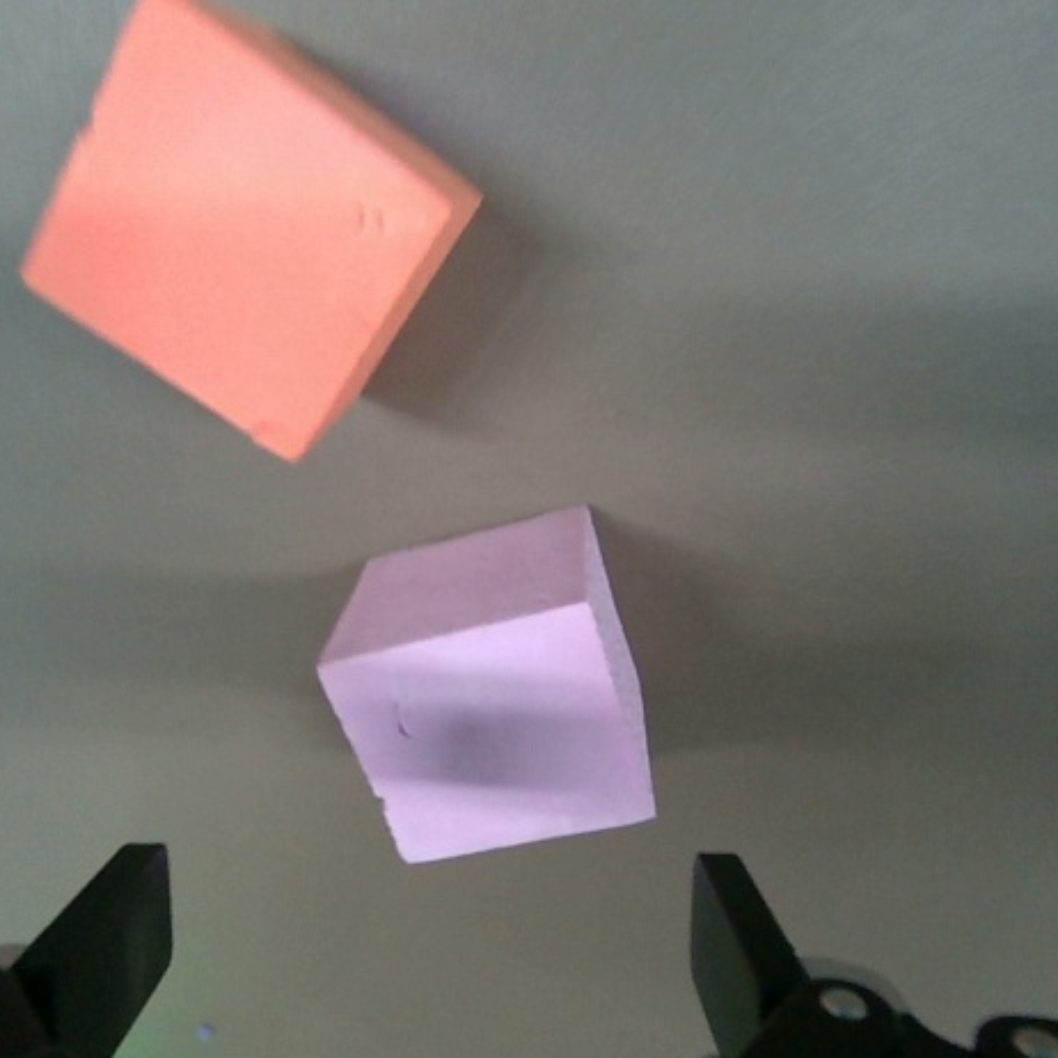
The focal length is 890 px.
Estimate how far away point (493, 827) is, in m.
0.21
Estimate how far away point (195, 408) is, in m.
0.24
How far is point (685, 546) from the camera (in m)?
0.24
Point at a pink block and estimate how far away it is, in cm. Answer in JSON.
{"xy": [493, 690], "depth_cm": 19.7}
